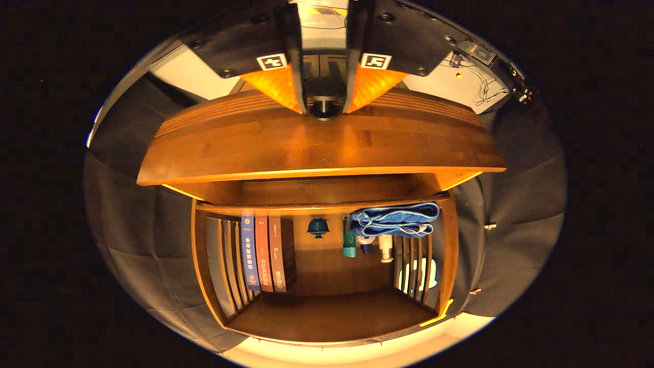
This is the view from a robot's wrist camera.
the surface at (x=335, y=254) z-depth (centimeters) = 55
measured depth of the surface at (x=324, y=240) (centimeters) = 57
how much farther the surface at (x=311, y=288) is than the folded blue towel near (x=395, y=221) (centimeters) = 21
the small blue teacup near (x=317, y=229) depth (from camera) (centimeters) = 48
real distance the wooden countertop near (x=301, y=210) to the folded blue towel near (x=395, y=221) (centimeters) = 18
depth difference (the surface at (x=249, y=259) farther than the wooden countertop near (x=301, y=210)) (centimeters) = 11
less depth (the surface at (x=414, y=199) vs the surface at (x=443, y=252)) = surface at (x=414, y=199)
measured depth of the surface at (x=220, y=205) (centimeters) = 27
